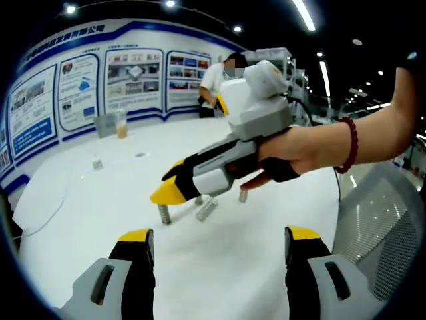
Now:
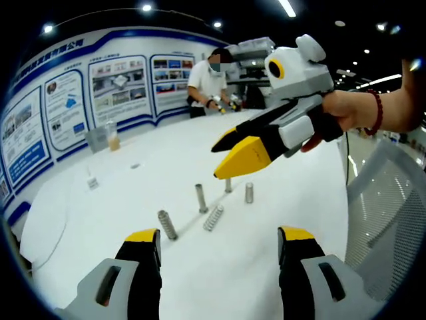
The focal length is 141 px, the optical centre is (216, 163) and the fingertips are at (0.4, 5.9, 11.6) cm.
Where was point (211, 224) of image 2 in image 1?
[204, 215]
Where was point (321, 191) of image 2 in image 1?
[313, 199]
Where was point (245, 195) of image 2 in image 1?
[239, 194]
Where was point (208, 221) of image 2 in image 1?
[201, 212]
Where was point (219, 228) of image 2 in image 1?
[212, 220]
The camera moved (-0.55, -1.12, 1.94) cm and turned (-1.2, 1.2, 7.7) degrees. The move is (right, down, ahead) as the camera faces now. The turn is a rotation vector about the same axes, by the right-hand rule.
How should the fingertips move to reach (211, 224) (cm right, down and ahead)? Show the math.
In image 1: (204, 215)
Lens distortion: too large to triangulate
Depth ≈ 21.0 cm
Right of the camera ≈ -0.8 cm
Down from the camera ≈ 9.7 cm
From the fingertips = (right, down, depth) - fingertips = (-0.8, 9.7, 21.0) - (0.4, 5.9, 11.6) = (-1.2, 3.8, 9.4) cm
Between the fingers? no
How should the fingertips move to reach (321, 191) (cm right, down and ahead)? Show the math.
In image 1: (313, 199)
Lens distortion: too large to triangulate
Depth ≈ 24.7 cm
Right of the camera ≈ 23.2 cm
Down from the camera ≈ 6.1 cm
From the fingertips = (right, down, depth) - fingertips = (23.2, 6.1, 24.7) - (0.4, 5.9, 11.6) = (22.8, 0.2, 13.1) cm
Between the fingers? no
